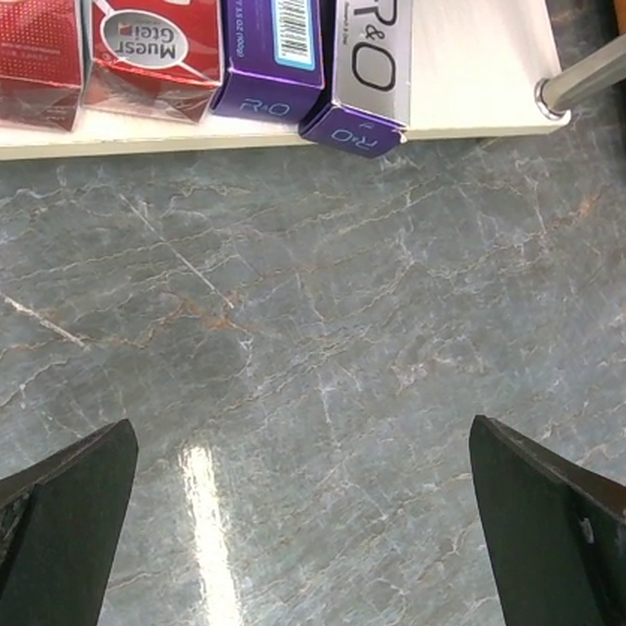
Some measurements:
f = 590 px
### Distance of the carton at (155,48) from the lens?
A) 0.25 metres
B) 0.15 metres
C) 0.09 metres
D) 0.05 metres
A

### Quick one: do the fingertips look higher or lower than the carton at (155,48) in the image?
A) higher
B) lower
B

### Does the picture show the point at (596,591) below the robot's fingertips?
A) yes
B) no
A

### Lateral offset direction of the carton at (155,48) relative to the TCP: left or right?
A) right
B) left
B

